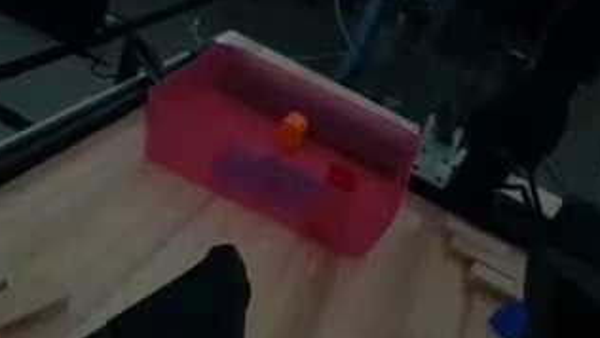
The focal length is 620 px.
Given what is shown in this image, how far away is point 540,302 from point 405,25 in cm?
319.3

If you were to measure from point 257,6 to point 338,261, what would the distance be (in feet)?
10.43

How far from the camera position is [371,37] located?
314.8 cm

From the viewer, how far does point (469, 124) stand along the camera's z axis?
698mm

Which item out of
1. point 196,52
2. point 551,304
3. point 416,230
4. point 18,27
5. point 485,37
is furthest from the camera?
point 485,37

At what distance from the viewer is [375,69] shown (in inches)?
126.57

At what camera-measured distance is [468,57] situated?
2.80m

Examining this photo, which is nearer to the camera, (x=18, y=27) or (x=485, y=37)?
(x=18, y=27)

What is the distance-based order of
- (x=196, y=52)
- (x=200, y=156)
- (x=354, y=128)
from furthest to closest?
(x=196, y=52) → (x=354, y=128) → (x=200, y=156)

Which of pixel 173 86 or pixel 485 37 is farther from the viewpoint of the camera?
pixel 485 37

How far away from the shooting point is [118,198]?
53.6cm

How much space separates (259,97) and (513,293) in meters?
0.36

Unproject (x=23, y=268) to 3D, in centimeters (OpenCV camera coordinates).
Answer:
(-19.3, 7.0, 44.2)

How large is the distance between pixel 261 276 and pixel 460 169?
0.32 metres

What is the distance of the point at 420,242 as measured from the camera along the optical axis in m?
0.64

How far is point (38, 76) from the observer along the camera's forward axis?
223.4cm

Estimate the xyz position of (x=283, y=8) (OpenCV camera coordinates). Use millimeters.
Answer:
(-89, -956, 3689)

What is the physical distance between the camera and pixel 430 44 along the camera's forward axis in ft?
9.18

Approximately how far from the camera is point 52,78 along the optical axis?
2.25m

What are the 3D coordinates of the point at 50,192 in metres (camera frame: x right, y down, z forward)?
(-0.201, 0.019, 0.511)

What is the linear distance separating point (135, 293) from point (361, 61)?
2816 mm

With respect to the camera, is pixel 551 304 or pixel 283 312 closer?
pixel 551 304

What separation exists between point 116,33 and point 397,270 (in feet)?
7.89
